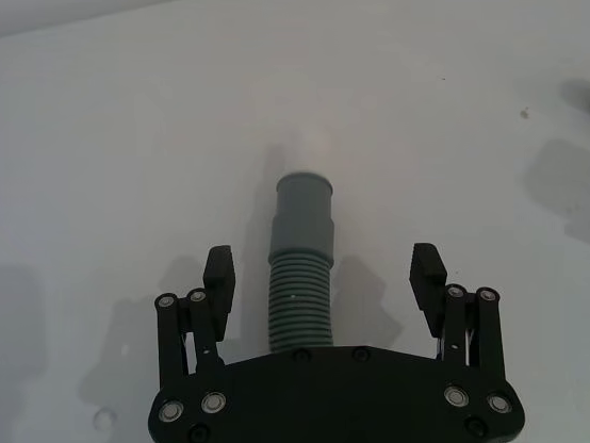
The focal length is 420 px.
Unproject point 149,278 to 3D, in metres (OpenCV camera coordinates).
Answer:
(-0.060, 0.023, 0.175)

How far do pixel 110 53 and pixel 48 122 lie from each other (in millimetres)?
54

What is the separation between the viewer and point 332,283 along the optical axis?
0.187m

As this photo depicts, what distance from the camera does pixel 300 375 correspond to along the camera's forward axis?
0.108 m

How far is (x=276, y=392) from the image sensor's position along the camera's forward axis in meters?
0.105

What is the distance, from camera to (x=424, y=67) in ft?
0.877

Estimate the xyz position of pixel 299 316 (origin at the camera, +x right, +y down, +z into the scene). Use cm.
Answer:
(0.2, 3.4, 15.1)

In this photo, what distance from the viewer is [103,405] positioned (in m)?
0.151

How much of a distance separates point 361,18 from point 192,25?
113mm

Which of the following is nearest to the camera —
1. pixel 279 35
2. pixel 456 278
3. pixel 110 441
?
pixel 110 441

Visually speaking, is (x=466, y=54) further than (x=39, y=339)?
Yes

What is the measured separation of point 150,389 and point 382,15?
268mm

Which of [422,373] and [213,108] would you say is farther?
[213,108]

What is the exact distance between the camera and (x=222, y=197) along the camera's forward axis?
0.197m

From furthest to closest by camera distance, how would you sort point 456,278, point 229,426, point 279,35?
point 279,35, point 456,278, point 229,426

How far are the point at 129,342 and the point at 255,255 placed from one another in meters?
0.061

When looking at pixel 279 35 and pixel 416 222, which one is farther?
pixel 279 35

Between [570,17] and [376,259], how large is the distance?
29.3cm

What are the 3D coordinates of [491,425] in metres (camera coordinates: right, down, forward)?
(0.046, 0.047, 0.096)

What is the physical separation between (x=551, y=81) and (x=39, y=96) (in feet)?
1.038

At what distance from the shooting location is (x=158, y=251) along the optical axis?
7.10 inches

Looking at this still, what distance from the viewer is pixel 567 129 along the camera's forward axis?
0.862ft

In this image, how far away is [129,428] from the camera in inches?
5.87
